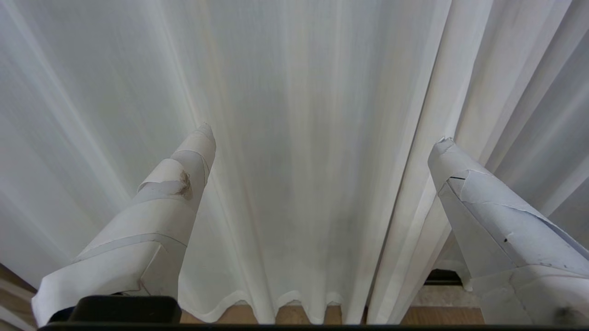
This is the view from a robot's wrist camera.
Input: Could you estimate how far the spot at (329, 311) is from the camera? Roughly is fine. Tell me briefly.
Output: The estimated depth of the spot at (329, 311) from the camera is 105 cm.
Input: Depth to the spot at (342, 311), please. Roughly is fine. Tell me briefly.
Output: From where the picture was taken, the spot at (342, 311) is about 102 cm away.
Input: Let me know whether the spot at (427, 291) is farther from the camera than 72 cm.
Output: yes
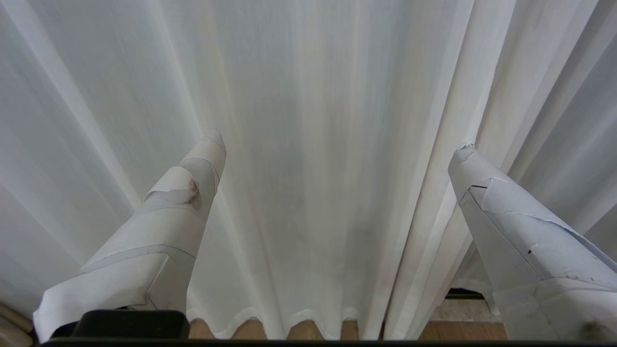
Input: Could you estimate how far the spot at (593, 218) is from the camera? Roughly is fine. Tell me briefly.
Output: The estimated depth of the spot at (593, 218) from the camera is 70 cm.
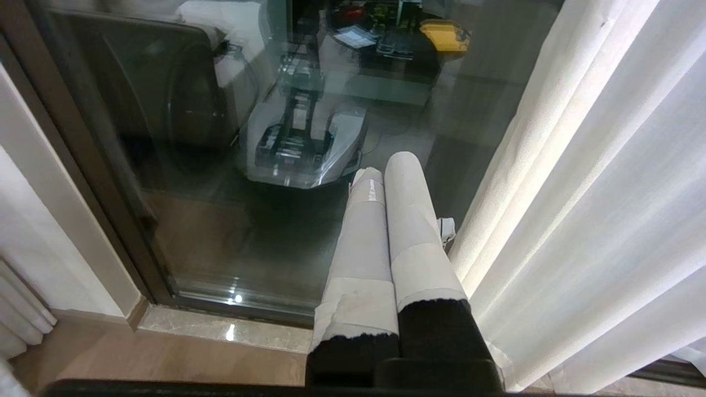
Input: Could you estimate how far the stone sill at pixel (220, 331) is from the camera? Roughly is fine. Tell me briefly.
Output: The estimated depth of the stone sill at pixel (220, 331) from the camera is 116 cm.
